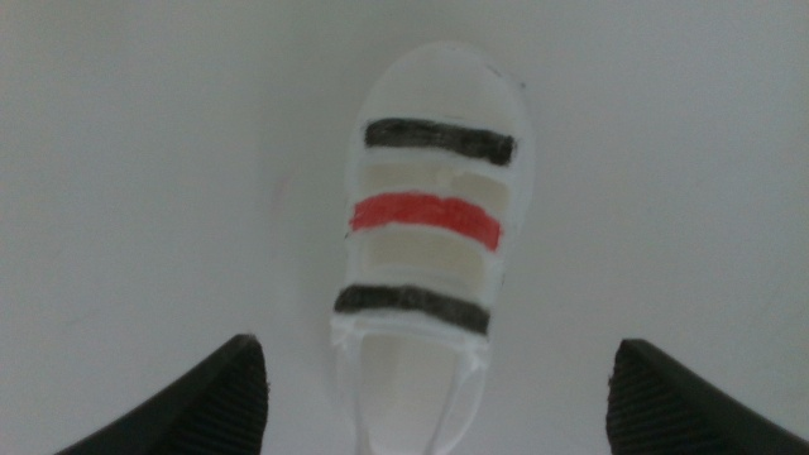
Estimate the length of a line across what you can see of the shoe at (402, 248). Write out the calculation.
Real size ~ 4.3 cm
Edges: (347, 243), (504, 259)
Apparent size = sqrt((504 - 347)**2 + (259 - 243)**2) = 158 px
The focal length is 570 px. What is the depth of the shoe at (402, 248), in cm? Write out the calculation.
Depth = focal length * real size / apparent size = 570 * 4.3 / 158 = 15.5 cm
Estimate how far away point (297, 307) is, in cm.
19.6
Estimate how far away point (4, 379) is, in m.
0.217
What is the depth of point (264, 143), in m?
0.190
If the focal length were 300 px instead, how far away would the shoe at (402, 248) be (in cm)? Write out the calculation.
Depth = focal length * real size / apparent size = 300 * 4.3 / 158 = 8.2 cm
